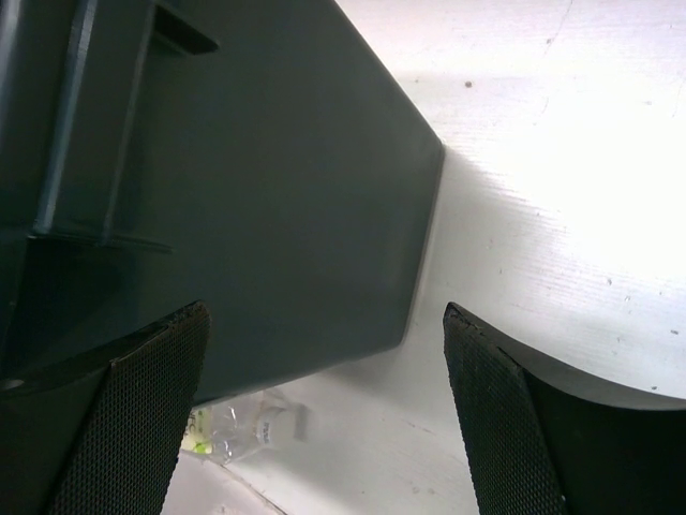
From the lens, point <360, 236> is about 0.290 m away.
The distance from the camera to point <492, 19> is 0.391 m.
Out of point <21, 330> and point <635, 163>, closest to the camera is point <21, 330>.
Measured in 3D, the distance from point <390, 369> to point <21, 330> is 0.335 m.
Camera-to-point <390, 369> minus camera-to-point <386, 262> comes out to 0.077 m.
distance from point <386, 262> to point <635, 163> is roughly 0.204 m
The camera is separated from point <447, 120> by 0.405 m.
